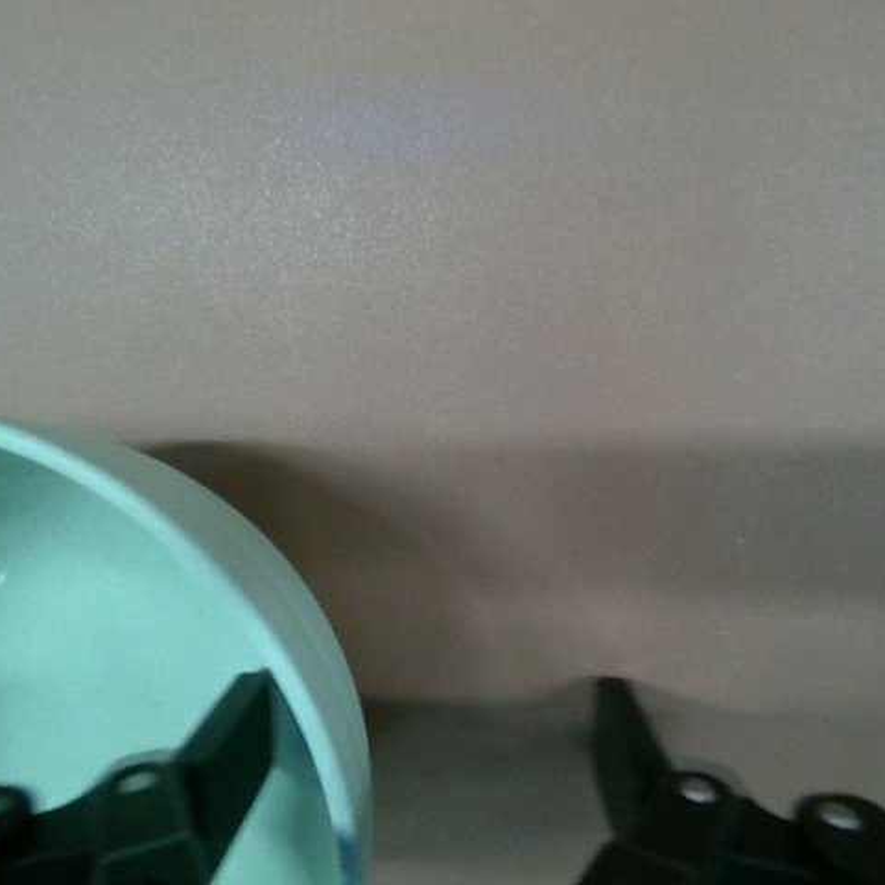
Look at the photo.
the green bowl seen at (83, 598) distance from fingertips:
8.2 cm
